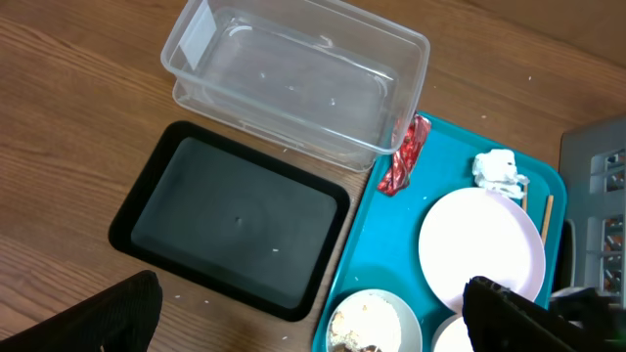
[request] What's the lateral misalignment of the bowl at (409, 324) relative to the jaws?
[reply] Right 4.8 inches.
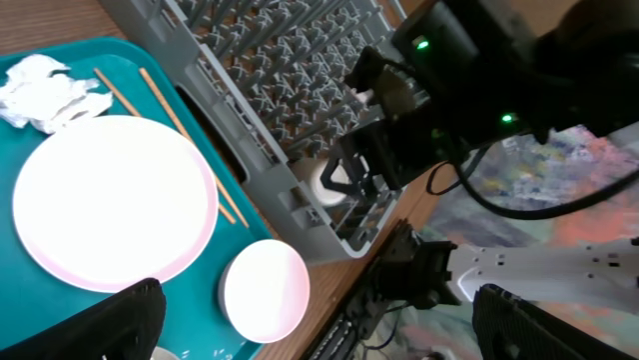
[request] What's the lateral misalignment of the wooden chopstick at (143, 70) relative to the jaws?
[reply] Left 8.6 inches.
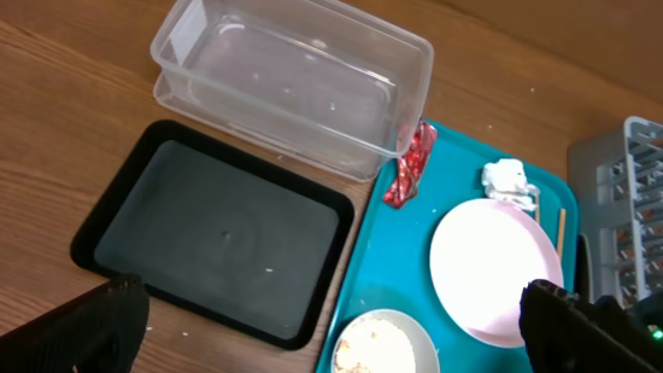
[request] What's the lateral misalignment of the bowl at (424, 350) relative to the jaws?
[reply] Right 3.9 inches.
